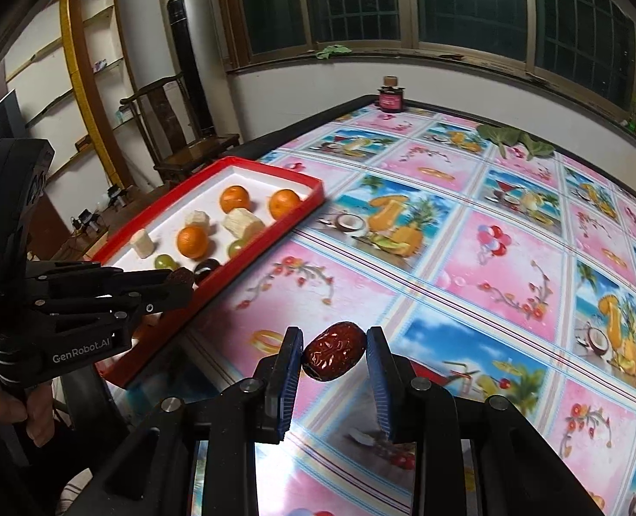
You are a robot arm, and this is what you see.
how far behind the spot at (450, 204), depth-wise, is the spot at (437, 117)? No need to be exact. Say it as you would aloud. twenty-three centimetres
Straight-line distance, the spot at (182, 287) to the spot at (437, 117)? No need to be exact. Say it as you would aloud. sixty-one centimetres
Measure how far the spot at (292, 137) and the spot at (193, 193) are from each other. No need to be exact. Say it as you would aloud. twenty-three centimetres
